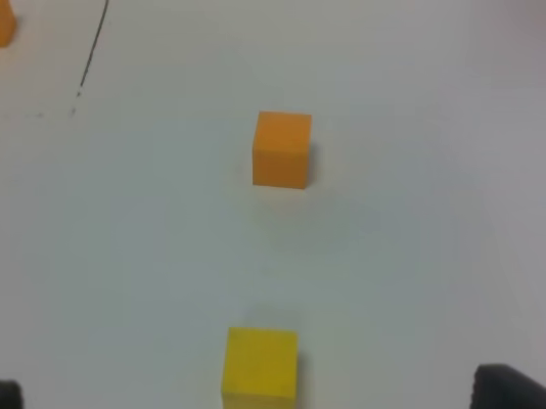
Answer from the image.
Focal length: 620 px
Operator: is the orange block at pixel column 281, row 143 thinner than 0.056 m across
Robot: Yep
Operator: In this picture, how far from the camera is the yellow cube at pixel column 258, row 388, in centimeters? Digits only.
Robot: 28.4
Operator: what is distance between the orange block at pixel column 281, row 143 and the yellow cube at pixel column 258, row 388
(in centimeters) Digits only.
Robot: 15.5
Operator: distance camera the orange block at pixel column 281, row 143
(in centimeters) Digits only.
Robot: 37.3
